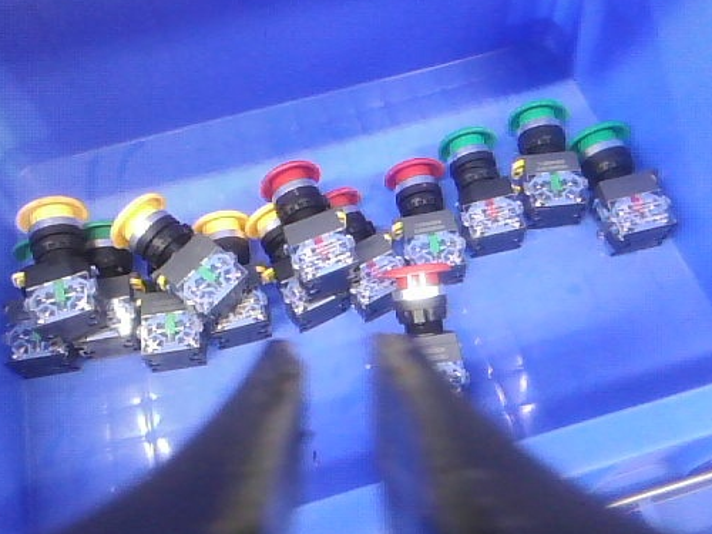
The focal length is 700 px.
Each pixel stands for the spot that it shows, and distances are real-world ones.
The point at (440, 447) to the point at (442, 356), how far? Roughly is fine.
~29 centimetres

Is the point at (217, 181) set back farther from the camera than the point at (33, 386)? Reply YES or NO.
YES

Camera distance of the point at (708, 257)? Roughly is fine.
~41 centimetres

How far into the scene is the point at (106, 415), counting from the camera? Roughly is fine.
~40 centimetres

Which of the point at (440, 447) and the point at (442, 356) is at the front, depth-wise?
The point at (440, 447)

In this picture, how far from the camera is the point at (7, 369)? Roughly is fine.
~39 centimetres

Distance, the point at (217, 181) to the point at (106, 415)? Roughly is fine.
~17 centimetres

